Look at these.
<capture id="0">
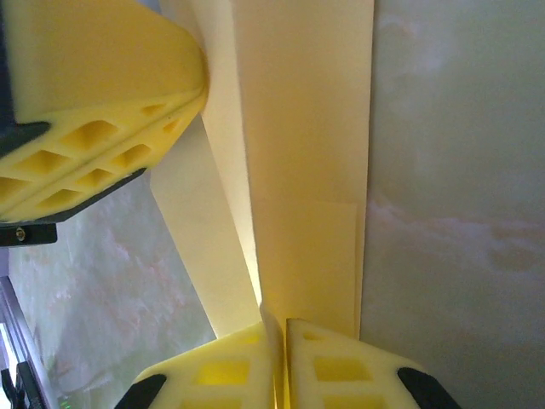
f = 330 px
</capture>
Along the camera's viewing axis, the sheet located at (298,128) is 8.4 cm out.
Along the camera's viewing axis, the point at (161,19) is 7.4 cm out.
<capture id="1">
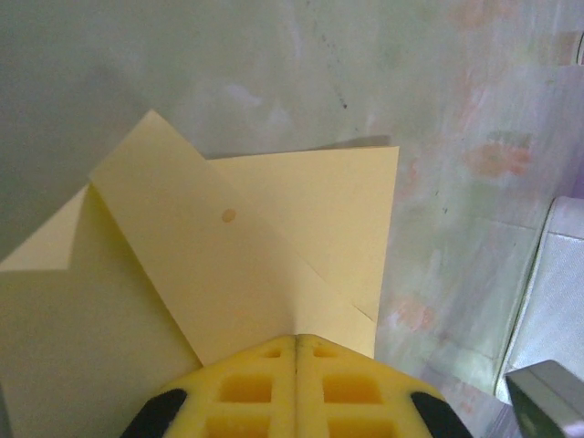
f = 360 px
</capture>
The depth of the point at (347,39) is 8.4 cm.
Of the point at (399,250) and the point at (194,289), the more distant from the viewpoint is the point at (399,250).
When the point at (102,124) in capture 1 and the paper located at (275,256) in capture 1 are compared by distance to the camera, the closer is the point at (102,124) in capture 1.
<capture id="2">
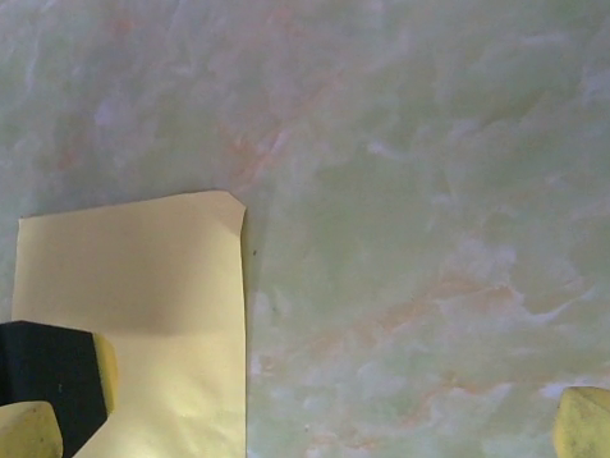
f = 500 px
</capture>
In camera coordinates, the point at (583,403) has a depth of 8.6 cm.
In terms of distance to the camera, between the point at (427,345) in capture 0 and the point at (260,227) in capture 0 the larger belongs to the point at (260,227) in capture 0.
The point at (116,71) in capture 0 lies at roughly 6.5 cm from the camera.
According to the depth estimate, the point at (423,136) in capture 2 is 19.6 cm from the camera.
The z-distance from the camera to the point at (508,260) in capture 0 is 6.2 cm.
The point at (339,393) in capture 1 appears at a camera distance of 7.3 cm.
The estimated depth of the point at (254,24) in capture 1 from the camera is 6.5 cm.
